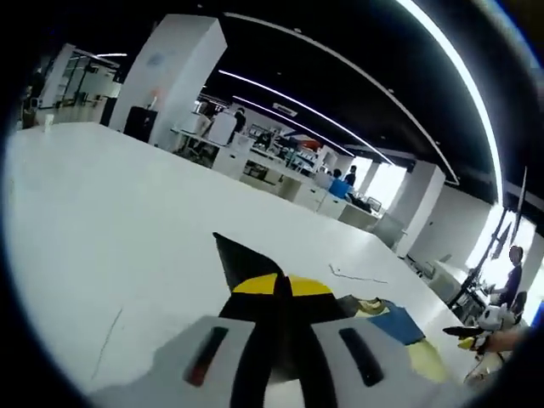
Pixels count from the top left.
Give me the range from the camera to the spot at pixel (167, 300).
7.6 in
Along the optical axis, what's the offset from the spot at pixel (182, 124) to the spot at pixel (369, 151)?
150.4 in
What is the distance between the camera and the spot at pixel (221, 179)?
33.4 in
How far is the spot at pixel (155, 90) to the spot at pixel (369, 151)?
251.3 in
Quick one: depth of the spot at pixel (155, 90)?
60.5 in
